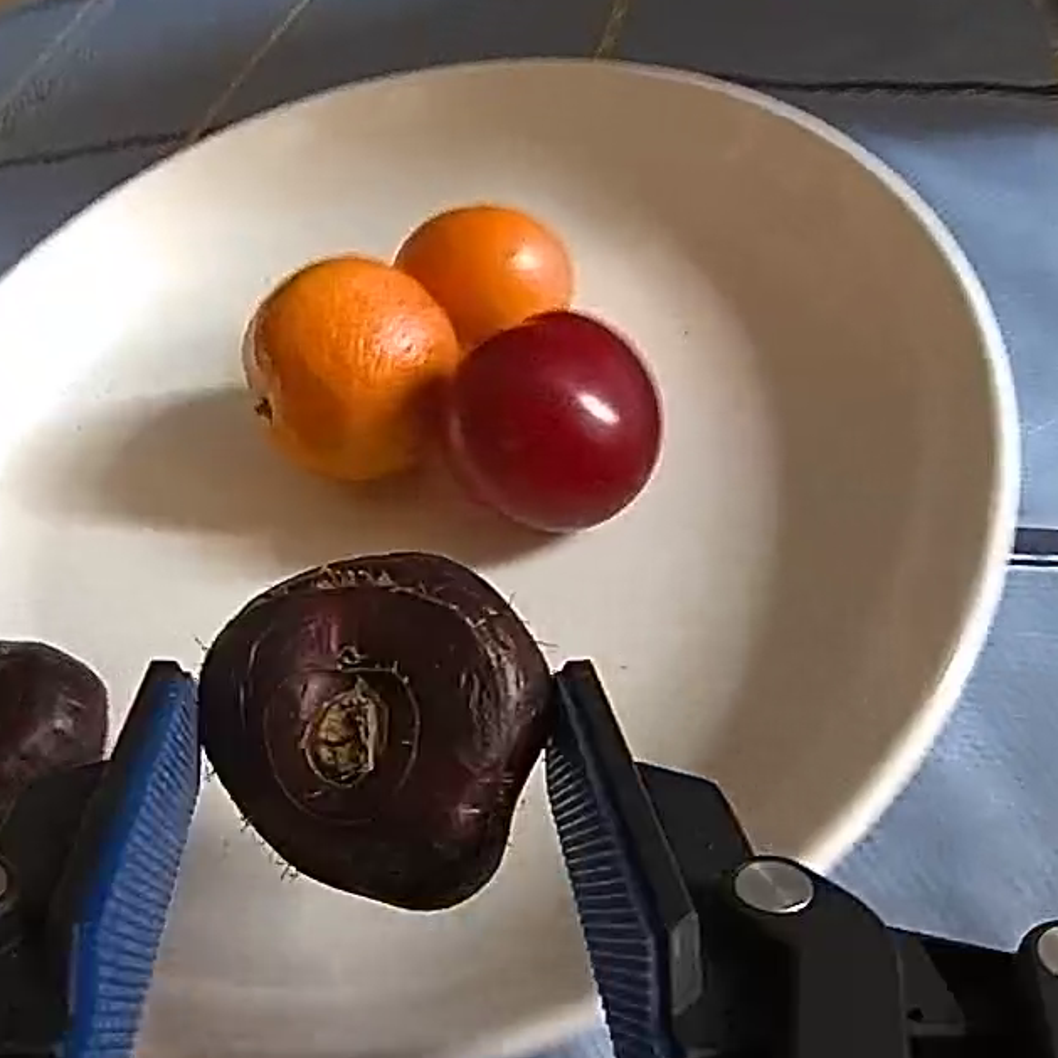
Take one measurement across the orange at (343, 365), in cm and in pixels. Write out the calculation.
True size ≈ 4.2 cm
Endpoints: (304, 464), (385, 264)
Size in the image = √((385 - 304)² + (464 - 264)²) = 216 px
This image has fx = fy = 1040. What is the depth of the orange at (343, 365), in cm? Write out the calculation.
Depth = focal length · true size / size in the image = 1040 · 4.2 / 216 = 20.2 cm
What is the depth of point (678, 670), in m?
0.17
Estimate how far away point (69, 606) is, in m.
0.23
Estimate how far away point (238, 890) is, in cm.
16.9
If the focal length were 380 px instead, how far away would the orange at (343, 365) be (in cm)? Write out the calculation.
Depth = focal length · true size / size in the image = 380 · 4.2 / 216 = 7.4 cm
